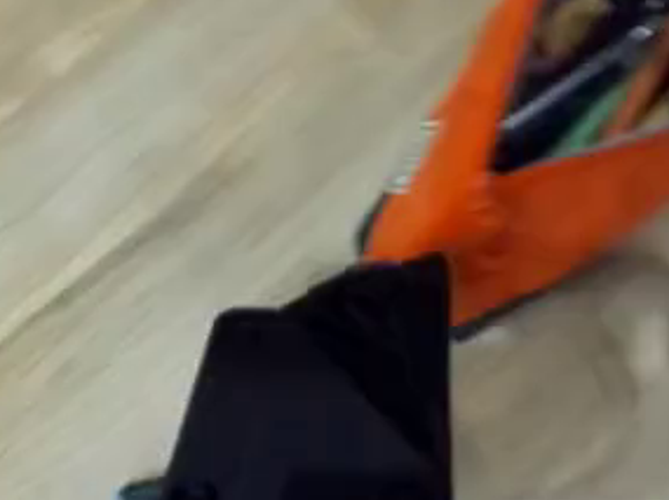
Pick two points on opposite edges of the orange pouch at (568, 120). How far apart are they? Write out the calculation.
Actual size ≈ 10.7 cm
Opposite edges: (479, 35), (658, 207)
Size in the image = √((658 - 479)² + (207 - 35)²) = 248 px
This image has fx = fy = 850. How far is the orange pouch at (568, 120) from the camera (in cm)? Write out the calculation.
Distance from the camera = focal length × actual size / size in the image = 850 × 10.7 / 248 = 36.7 cm
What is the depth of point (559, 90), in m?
0.400
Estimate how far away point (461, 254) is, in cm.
35.1
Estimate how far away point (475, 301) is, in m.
0.382
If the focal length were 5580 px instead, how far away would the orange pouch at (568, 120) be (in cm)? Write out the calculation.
Distance from the camera = focal length × actual size / size in the image = 5580 × 10.7 / 248 = 240.7 cm
